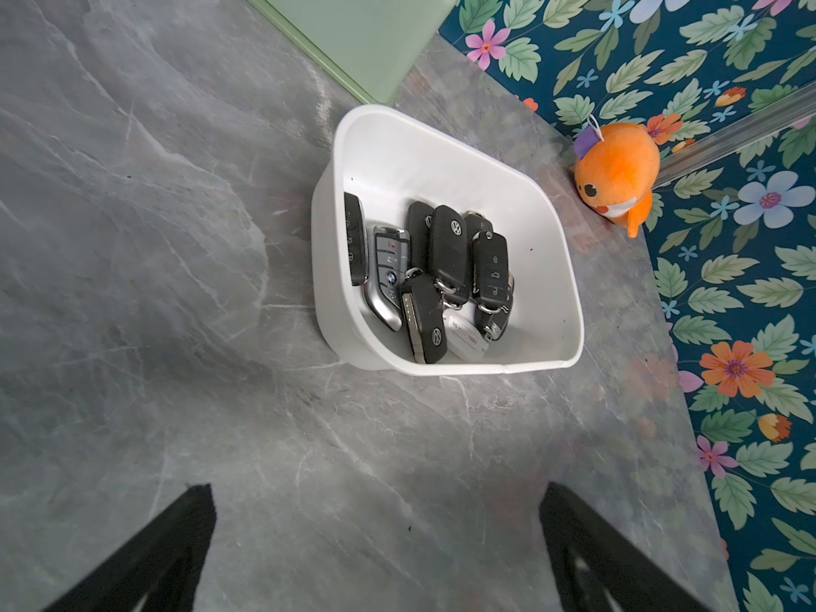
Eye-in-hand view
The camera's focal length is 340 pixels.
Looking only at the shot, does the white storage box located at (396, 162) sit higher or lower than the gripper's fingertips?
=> higher
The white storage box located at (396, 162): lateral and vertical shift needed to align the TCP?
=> right by 0.8 cm, then up by 6.3 cm
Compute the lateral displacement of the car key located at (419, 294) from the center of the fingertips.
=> right by 2.5 cm
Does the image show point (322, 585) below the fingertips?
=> yes
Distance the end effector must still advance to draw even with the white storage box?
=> 22.2 cm
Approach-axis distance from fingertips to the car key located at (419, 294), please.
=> 16.6 cm
